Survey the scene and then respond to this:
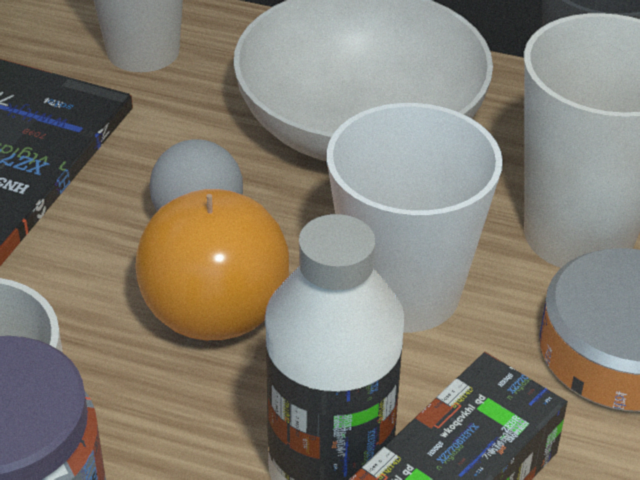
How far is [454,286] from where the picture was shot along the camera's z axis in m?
0.691

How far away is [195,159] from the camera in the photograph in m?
0.728

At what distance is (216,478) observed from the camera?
0.638 meters

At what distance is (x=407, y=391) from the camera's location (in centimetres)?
67.8

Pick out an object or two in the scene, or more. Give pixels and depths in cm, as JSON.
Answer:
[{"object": "cup", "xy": [579, 140], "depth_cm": 67.1}, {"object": "bottle", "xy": [332, 356], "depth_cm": 55.6}]

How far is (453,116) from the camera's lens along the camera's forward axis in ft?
2.265

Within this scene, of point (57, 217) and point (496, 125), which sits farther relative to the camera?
point (496, 125)

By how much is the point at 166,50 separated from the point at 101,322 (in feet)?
0.723

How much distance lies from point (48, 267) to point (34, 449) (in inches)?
10.06

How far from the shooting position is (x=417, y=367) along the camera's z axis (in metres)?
0.690

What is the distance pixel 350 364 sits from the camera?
55.8 centimetres

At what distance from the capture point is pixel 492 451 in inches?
23.75

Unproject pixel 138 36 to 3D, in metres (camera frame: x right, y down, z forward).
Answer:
(-0.110, -0.123, 0.843)

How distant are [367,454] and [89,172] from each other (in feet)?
0.914

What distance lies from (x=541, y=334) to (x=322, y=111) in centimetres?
21.7

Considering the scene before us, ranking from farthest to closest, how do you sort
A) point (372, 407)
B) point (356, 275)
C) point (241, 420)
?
point (241, 420)
point (372, 407)
point (356, 275)

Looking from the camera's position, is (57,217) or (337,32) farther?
(337,32)

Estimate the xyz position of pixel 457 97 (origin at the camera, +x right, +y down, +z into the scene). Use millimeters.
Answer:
(81, -84, 823)
